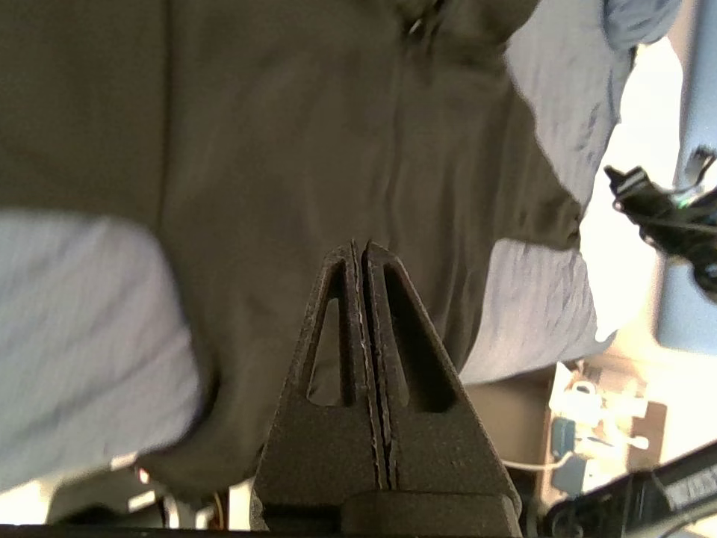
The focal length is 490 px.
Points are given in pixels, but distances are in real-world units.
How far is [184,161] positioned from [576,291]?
1.003 metres

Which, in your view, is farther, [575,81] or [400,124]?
[575,81]

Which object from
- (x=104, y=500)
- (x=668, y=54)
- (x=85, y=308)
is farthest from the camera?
(x=668, y=54)

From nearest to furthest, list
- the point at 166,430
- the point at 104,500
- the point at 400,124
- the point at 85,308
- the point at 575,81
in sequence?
the point at 85,308 < the point at 166,430 < the point at 400,124 < the point at 104,500 < the point at 575,81

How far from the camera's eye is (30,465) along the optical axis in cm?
28.9

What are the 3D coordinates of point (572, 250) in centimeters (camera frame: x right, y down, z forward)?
(44.4, -3.8, 106.5)

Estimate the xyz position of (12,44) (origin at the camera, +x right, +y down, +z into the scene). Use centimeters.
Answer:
(-17.3, -11.3, 23.2)

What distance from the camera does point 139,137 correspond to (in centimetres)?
28.7

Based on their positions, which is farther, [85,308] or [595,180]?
[595,180]

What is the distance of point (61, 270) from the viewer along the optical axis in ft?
0.871

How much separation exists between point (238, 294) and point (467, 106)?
0.416m

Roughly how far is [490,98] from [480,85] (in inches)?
1.27

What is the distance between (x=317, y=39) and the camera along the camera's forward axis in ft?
1.346

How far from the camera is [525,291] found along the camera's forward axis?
90.7 cm

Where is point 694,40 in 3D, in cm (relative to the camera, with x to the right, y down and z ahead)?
(95.7, -65.4, 149.7)

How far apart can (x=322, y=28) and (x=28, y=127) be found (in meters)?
0.256

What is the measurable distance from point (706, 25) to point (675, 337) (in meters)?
0.894

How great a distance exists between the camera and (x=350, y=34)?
44.6 centimetres

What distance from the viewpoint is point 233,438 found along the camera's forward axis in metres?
0.390

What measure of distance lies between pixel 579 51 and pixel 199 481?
1.132 meters

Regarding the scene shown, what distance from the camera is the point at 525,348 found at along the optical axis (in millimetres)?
978

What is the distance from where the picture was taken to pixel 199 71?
316mm

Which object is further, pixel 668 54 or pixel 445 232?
pixel 668 54
